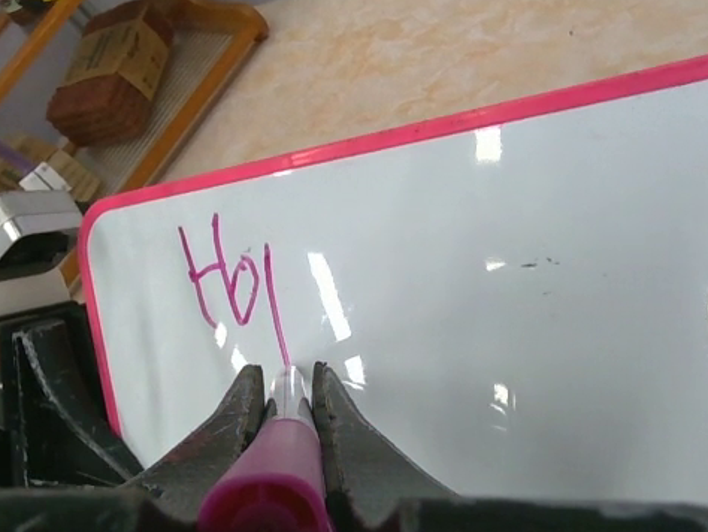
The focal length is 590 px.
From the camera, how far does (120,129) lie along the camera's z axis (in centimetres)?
61.5

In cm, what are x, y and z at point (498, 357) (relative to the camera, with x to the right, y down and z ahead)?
(4.2, 2.7, 17.3)

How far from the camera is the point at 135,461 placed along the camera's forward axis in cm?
25.6

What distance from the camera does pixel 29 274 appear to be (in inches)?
10.63

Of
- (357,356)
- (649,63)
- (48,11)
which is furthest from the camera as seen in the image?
(48,11)

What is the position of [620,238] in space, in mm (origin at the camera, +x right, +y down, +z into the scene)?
(68, -7, 154)

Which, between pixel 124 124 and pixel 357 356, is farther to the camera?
pixel 124 124

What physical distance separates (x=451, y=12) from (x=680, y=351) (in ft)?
1.42

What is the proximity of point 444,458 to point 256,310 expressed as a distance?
8.3cm

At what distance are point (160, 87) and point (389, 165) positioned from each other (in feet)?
1.81

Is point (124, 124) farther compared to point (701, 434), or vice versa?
point (124, 124)

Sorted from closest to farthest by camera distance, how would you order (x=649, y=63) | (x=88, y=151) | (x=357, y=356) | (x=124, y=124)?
(x=357, y=356), (x=649, y=63), (x=124, y=124), (x=88, y=151)

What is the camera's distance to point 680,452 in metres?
0.15

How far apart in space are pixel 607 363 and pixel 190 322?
149 millimetres

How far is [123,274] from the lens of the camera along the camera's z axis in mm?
242

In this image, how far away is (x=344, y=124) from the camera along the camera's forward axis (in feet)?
1.65

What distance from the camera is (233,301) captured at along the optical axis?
0.709 ft

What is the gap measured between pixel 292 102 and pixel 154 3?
0.26m

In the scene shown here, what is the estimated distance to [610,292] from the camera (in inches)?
6.18

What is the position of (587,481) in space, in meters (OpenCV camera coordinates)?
(0.066, 0.061, 0.166)

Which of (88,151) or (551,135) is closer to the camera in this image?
(551,135)

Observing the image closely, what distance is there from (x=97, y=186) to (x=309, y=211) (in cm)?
48.4

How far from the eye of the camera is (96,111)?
0.59 m
